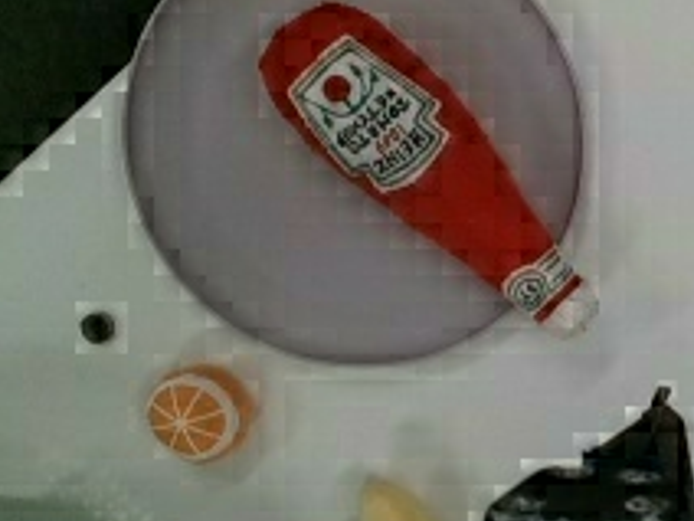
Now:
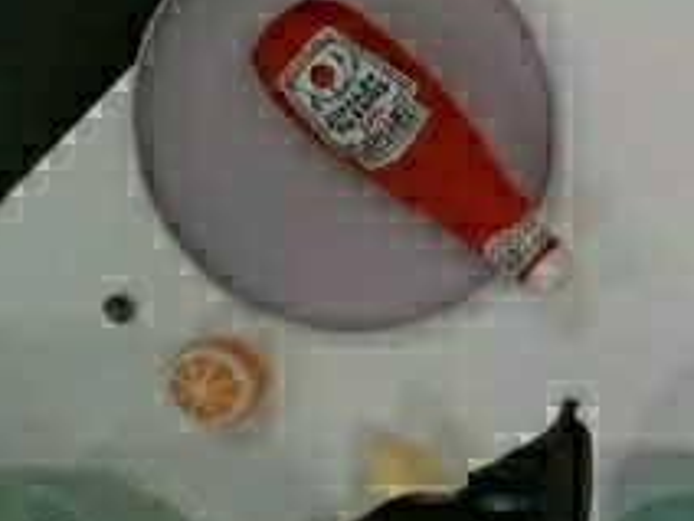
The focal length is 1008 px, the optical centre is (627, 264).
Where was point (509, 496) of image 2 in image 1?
on the gripper
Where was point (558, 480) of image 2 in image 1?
on the gripper
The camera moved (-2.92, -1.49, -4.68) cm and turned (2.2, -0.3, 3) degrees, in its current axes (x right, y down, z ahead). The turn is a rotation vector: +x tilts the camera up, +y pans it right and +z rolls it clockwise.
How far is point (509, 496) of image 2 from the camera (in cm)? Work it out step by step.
Same point in image 1: it moves with the camera, so can't triangulate
Depth ≈ 12.4 cm
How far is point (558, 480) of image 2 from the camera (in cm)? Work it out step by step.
Same point in image 1: it moves with the camera, so can't triangulate
Depth ≈ 13.0 cm
